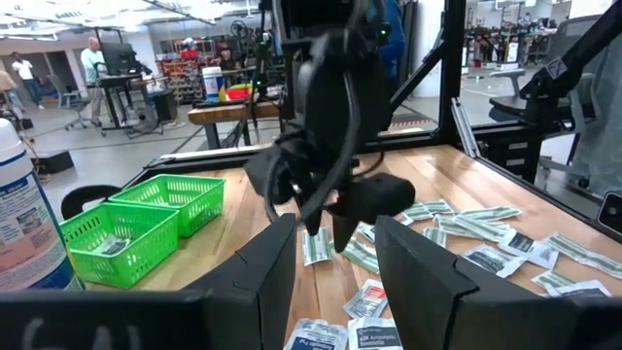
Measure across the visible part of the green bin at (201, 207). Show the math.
Physical span ≈ 17.1 cm
Opposite edges: (111, 200), (222, 209)
Span in the image = √((222 - 111)² + (209 - 200)²) = 111 px
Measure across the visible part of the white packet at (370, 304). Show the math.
Physical span ≈ 3.4 cm
Opposite edges: (357, 292), (380, 313)
Span in the image = √((380 - 357)² + (313 - 292)²) = 31 px
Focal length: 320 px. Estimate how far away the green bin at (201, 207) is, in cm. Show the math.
Depth = focal length · physical span / span in the image = 320 · 17.1 / 111 = 49.3 cm
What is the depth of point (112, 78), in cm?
448.4
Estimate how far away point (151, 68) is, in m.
4.584
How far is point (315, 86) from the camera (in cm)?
20.9
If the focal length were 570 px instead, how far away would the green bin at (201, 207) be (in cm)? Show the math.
Depth = focal length · physical span / span in the image = 570 · 17.1 / 111 = 87.8 cm
